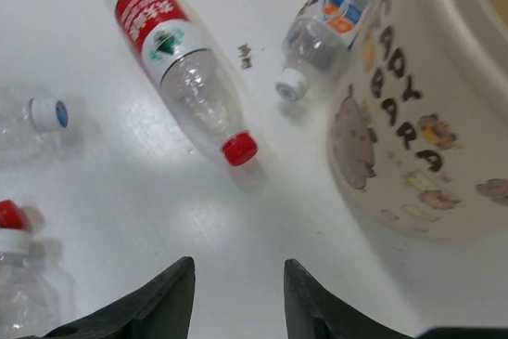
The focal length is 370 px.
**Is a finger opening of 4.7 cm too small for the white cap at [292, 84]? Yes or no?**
no

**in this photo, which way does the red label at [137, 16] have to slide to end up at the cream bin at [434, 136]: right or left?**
right

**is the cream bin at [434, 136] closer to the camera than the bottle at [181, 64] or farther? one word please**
closer

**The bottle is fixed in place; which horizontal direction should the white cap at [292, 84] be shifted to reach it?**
left

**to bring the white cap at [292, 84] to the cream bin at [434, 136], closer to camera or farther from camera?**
closer

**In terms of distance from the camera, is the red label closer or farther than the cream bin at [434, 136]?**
farther

